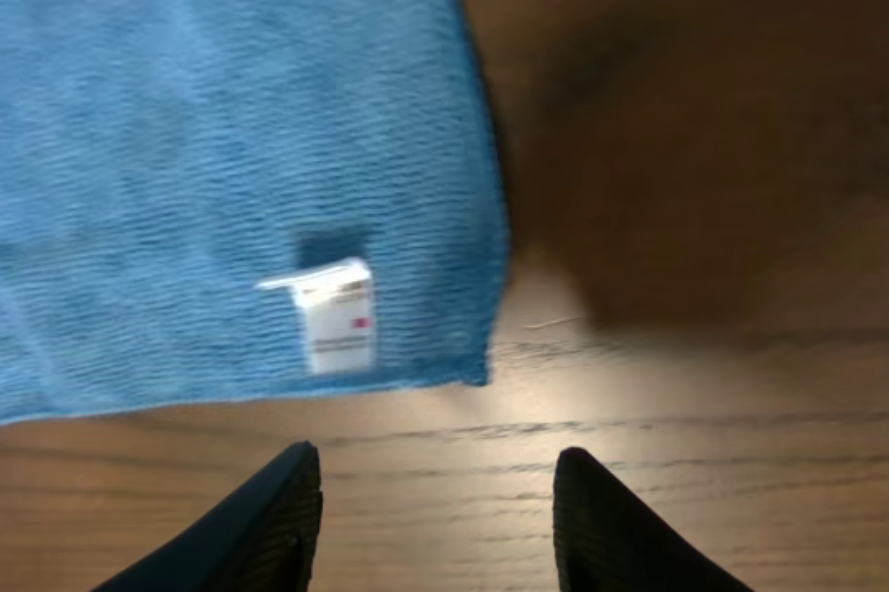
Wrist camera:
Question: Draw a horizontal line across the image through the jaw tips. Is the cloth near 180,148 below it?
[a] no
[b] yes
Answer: a

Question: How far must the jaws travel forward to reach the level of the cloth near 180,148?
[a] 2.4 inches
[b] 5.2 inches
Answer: a

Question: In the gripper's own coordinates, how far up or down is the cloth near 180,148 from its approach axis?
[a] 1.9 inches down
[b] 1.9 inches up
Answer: b

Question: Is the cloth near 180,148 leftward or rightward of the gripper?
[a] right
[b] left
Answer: b

